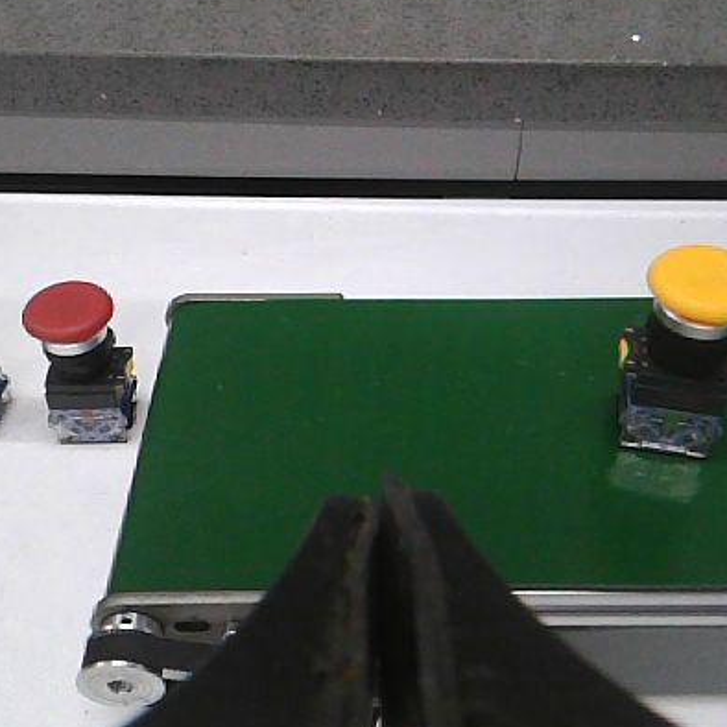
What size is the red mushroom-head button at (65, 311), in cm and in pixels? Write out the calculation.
Actual span ≈ 3.7 cm
Edge pixels: (24, 311), (111, 311)
Span in pixels = 111 − 24 = 87 px
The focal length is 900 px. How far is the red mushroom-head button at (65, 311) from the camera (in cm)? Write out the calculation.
Depth = focal length × actual span / span in pixels = 900 × 3.7 / 87 = 38.3 cm
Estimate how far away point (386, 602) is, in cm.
11.1
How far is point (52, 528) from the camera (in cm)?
40.0
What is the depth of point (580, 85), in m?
0.537
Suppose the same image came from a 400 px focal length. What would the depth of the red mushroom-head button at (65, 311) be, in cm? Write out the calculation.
Depth = focal length × actual span / span in pixels = 400 × 3.7 / 87 = 17.0 cm
